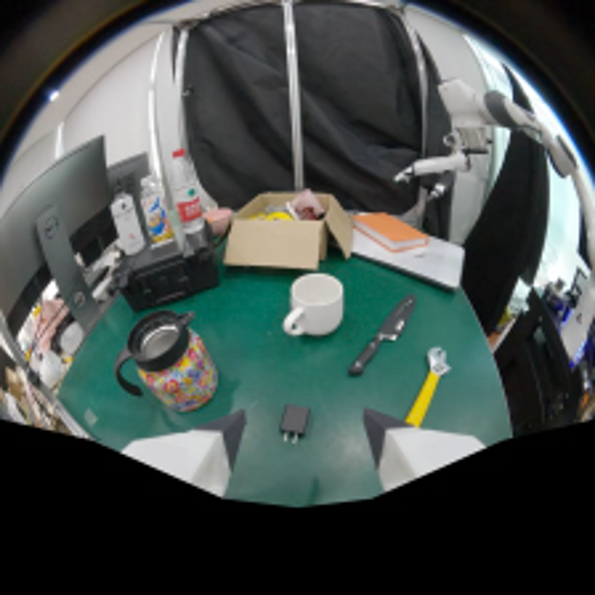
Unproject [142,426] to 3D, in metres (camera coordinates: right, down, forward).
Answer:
(-0.258, 0.211, 0.273)

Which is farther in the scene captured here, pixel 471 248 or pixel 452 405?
pixel 471 248

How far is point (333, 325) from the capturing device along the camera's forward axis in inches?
15.48

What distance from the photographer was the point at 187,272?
48.8 centimetres

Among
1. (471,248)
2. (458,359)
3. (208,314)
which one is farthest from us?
(471,248)

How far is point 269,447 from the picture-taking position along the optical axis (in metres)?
0.267

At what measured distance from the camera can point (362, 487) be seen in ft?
0.695

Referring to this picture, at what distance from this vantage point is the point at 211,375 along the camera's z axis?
1.052 feet

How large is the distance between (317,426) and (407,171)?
531mm

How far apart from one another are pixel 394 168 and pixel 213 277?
2.487ft

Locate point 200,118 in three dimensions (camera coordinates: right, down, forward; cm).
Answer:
(-40.8, -76.2, 67.7)

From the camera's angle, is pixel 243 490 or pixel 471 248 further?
pixel 471 248

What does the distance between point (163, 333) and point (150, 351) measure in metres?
0.036

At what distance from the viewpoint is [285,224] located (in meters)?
0.545

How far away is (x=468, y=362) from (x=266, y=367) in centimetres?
37.6

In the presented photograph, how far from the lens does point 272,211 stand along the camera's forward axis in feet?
2.507

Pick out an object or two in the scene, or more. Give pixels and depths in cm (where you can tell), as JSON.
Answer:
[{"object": "white ceramic mug", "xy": [317, 304]}, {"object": "green desk", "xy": [240, 312], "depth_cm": 48.3}, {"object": "black-handled kitchen knife", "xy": [383, 336], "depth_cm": 39.7}]

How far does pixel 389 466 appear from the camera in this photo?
77mm
